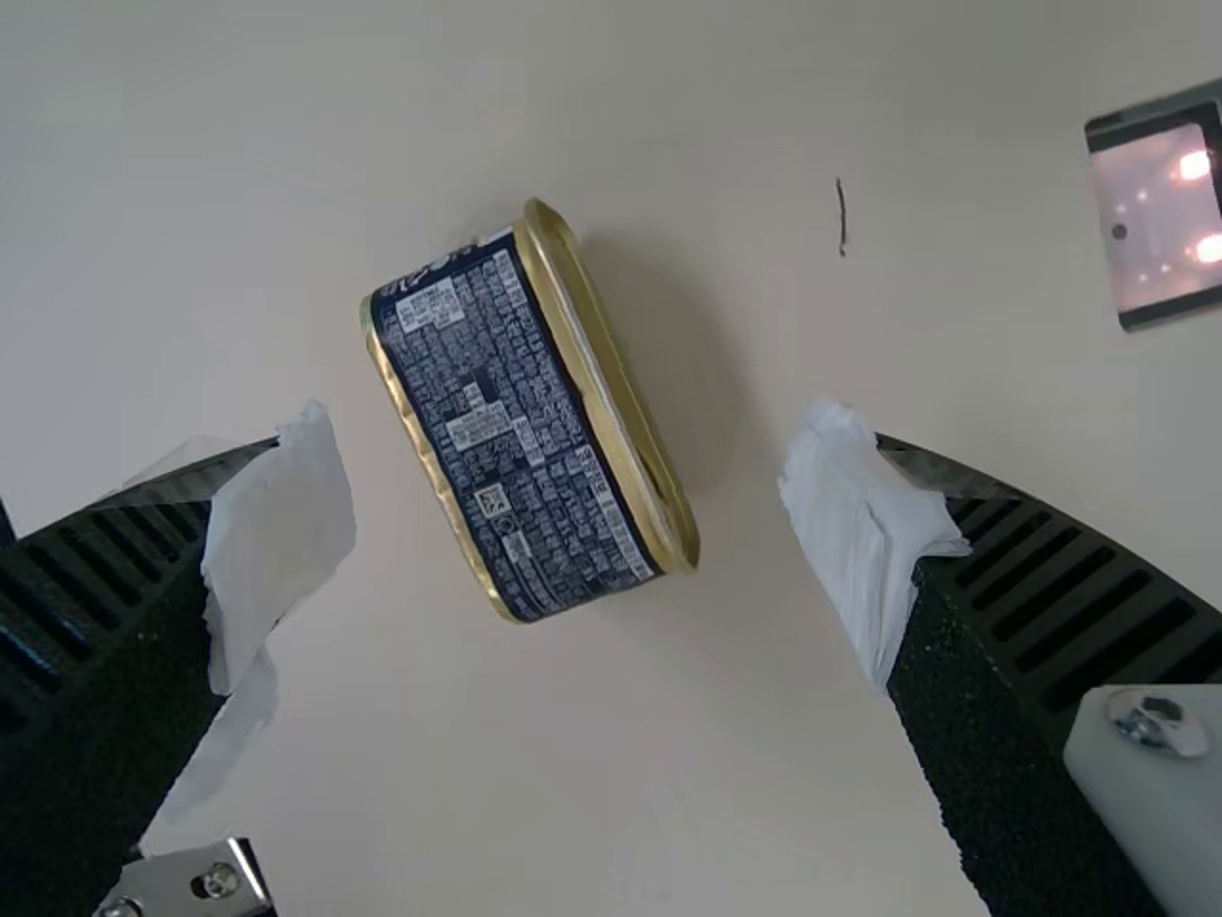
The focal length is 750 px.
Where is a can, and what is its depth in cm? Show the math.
Position in the image: (493, 352)
Endpoints: (454, 252), (600, 595)
Size in pixels = sqrt((600 - 454)**2 + (595 - 252)**2) = 373 px
Real size ~ 8.8 cm
Distance from the camera = focal length * real size / size in pixels = 750 * 8.8 / 373 = 17.7 cm
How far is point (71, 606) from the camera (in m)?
0.073
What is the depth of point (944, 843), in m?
0.243
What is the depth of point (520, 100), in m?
0.215
